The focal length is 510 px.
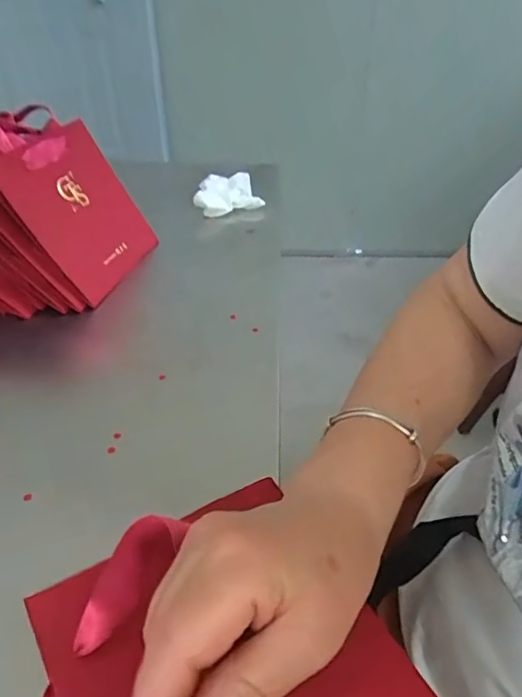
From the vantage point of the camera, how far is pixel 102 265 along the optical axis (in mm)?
488

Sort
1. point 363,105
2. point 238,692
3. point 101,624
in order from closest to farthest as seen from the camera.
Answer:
point 238,692
point 101,624
point 363,105

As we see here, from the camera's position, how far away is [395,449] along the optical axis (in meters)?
0.270

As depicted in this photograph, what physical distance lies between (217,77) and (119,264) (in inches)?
7.97

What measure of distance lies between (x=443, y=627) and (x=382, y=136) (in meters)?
0.548

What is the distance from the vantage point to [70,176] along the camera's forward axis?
18.36 inches

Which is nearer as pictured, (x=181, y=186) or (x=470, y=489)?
(x=470, y=489)

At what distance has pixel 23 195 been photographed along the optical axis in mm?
417

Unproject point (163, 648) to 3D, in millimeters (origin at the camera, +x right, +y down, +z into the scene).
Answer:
(-34, 104, 176)

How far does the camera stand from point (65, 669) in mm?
210

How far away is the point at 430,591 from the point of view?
1.155 feet

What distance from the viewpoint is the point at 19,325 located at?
0.440m

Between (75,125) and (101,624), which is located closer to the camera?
(101,624)

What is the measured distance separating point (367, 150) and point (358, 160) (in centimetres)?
1.7

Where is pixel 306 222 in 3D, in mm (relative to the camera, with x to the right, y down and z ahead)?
(60, -167, 675)

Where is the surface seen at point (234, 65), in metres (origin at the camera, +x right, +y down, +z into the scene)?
(-0.024, -0.256, 0.461)

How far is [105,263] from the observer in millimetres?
488

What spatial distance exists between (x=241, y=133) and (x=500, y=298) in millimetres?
436

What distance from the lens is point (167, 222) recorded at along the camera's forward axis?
0.616 m

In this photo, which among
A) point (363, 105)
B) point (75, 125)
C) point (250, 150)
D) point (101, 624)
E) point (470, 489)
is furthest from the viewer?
point (250, 150)

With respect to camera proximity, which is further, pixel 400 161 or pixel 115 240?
pixel 400 161

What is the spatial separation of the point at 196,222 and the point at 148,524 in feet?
1.447

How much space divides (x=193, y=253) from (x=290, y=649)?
0.482 meters
